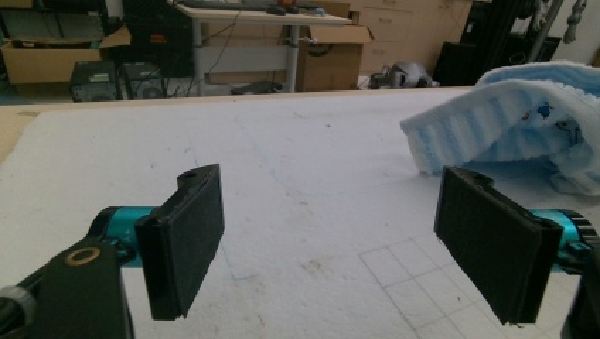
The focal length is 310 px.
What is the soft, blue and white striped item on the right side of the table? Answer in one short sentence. It is a towel or cloth.
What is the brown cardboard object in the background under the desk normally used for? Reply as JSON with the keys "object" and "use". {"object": "cardboard box", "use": "storing or shipping items"}
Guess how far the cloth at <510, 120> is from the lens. That's 24.1 centimetres.
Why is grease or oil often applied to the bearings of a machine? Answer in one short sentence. It reduces friction and wear between the moving parts.
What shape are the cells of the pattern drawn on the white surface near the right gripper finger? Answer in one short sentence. The cells are roughly square, forming a grid.
